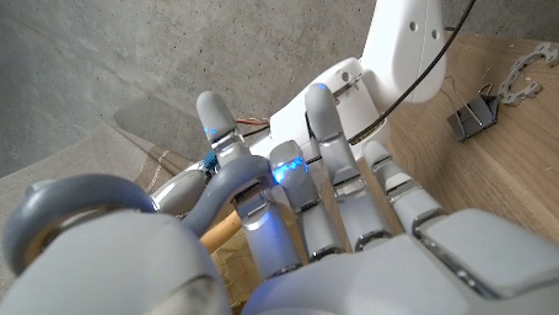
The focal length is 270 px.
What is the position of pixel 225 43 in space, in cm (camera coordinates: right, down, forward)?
(-17.8, -34.6, 96.7)

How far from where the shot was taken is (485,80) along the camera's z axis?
34.3 centimetres

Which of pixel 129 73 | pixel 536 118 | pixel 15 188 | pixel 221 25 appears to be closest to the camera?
pixel 536 118

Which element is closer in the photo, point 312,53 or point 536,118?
point 536,118

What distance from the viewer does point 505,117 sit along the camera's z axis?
11.03 inches

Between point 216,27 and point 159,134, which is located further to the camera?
point 159,134

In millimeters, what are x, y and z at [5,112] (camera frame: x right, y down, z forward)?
(-1172, -169, 1257)

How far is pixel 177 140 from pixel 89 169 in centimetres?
32.5

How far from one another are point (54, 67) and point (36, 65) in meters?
0.079

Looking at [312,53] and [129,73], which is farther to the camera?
[129,73]

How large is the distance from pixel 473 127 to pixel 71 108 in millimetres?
1389

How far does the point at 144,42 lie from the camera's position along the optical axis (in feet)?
3.339

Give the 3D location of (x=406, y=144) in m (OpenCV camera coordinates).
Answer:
(0.231, -0.020, 0.489)

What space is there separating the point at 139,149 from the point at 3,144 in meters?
0.772

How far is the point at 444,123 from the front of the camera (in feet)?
1.296

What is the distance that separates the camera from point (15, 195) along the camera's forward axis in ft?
2.385

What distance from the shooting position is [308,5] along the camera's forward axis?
0.879 metres

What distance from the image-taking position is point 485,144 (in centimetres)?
29.0

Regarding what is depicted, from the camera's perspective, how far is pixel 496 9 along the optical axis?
2.506ft

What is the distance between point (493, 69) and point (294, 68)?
26.66 inches

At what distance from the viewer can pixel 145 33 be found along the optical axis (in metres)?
1.007

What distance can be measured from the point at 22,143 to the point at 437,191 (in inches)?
65.90

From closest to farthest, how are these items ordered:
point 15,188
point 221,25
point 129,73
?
point 15,188, point 221,25, point 129,73
